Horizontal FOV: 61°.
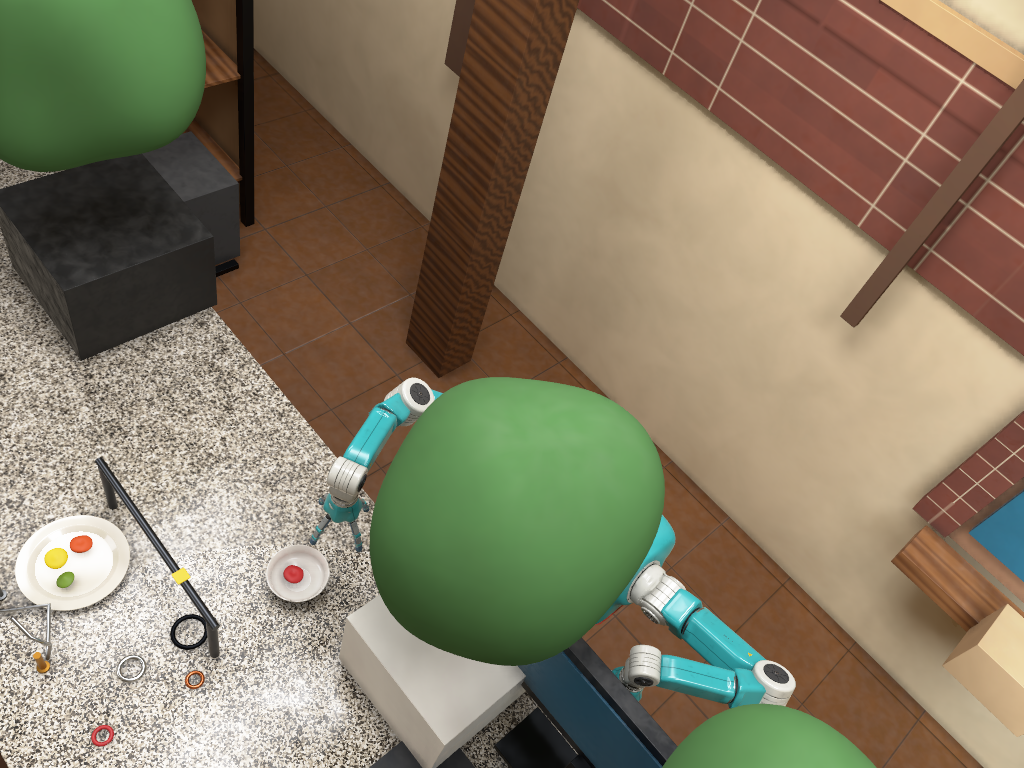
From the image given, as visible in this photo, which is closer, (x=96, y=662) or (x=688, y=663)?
(x=688, y=663)

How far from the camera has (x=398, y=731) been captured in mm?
2084

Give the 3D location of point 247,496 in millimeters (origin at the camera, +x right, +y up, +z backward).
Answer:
(-731, -311, -2406)

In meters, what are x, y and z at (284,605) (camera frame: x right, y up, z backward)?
(-0.586, -0.571, -2.245)

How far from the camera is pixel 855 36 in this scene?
2546 mm

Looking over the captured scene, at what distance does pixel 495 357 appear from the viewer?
4178 mm

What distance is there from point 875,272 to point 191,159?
9.481 ft

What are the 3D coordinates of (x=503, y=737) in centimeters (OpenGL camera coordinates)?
(-2.1, -87.2, -214.8)

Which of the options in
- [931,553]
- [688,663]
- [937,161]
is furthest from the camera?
[931,553]

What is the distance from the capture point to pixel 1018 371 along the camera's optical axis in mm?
2661

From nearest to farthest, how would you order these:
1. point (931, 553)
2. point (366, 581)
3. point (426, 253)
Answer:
point (366, 581), point (931, 553), point (426, 253)

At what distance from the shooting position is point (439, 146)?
4.306 metres

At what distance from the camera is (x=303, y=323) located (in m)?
4.039

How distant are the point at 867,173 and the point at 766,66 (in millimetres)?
474

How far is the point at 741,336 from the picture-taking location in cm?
340.9

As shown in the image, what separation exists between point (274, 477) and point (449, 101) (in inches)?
91.21

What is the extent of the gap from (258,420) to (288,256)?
189.4 centimetres

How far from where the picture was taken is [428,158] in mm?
4416

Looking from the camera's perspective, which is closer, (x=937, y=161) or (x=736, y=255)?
(x=937, y=161)

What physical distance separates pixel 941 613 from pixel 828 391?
0.950 meters

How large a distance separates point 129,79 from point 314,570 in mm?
1272

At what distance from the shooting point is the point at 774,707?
1270 millimetres

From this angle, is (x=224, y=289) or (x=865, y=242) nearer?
(x=865, y=242)
